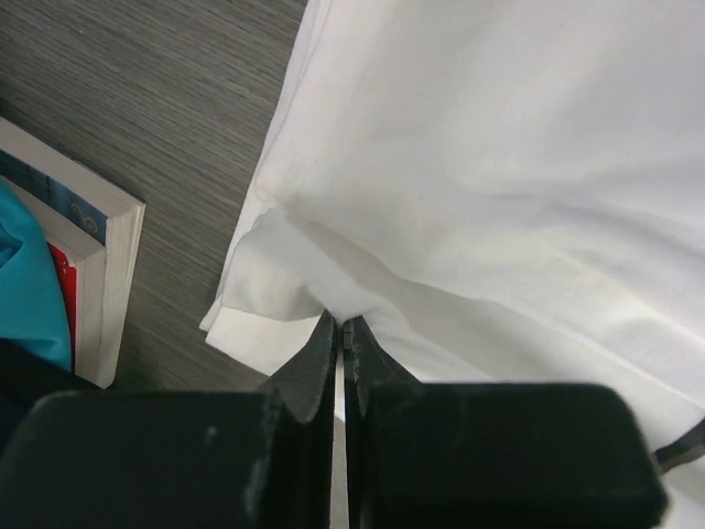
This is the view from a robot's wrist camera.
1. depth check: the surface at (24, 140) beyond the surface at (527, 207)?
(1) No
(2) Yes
2
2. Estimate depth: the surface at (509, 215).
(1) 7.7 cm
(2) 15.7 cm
2
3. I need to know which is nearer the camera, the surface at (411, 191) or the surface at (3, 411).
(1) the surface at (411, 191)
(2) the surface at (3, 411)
1
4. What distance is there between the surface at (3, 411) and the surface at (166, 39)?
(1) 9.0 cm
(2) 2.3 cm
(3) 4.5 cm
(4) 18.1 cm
4
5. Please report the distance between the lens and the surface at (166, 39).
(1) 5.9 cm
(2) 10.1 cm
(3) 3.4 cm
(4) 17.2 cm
4
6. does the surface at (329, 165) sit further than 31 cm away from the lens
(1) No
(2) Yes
1
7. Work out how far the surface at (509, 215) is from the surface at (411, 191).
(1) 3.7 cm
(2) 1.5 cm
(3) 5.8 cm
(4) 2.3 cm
1
